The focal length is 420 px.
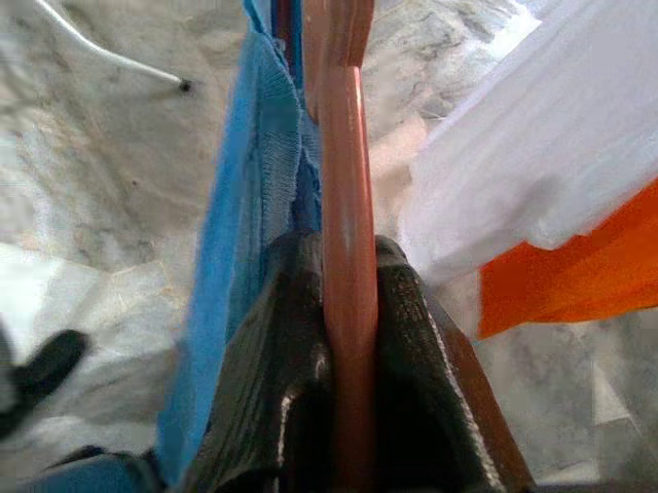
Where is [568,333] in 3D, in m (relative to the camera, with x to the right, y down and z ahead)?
(0.578, 0.222, 1.015)

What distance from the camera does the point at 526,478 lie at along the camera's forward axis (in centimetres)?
5.2

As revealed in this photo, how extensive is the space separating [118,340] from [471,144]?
76.6 centimetres

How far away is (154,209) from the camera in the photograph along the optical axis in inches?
34.87

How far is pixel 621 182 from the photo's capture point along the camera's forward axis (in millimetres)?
525

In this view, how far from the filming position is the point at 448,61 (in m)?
1.36

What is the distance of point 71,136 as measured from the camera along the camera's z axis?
35.81 inches

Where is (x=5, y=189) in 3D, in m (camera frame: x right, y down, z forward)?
(-0.651, -0.106, 0.829)

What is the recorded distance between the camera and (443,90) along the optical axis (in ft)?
4.22

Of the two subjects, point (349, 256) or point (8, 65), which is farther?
point (8, 65)

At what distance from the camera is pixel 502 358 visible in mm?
942

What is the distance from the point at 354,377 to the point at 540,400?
3.391 feet

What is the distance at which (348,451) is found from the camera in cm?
5.9

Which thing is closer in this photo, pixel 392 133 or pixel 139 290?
pixel 139 290

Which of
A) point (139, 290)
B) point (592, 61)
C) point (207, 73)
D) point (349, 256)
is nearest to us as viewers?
point (349, 256)

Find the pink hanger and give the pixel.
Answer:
[346,185]

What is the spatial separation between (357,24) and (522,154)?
0.71 meters

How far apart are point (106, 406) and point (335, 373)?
797 millimetres
